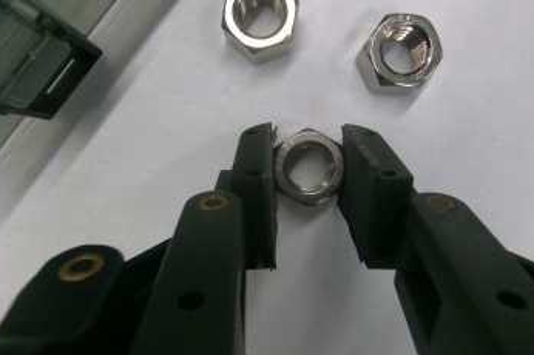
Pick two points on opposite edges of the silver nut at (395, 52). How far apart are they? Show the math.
Actual size ≈ 2.1 cm
Endpoints: (370, 36), (429, 75)
Size in pixels = √((429 − 370)² + (75 − 36)²) = 71 px
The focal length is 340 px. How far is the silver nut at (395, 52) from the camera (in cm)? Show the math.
Depth = focal length × actual size ÷ size in pixels = 340 × 2.1 ÷ 71 = 10.1 cm
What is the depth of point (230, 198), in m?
0.08
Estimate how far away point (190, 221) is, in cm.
6.9
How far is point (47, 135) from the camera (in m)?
0.10
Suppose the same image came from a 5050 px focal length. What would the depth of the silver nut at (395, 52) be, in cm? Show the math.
Depth = focal length × actual size ÷ size in pixels = 5050 × 2.1 ÷ 71 = 149.4 cm
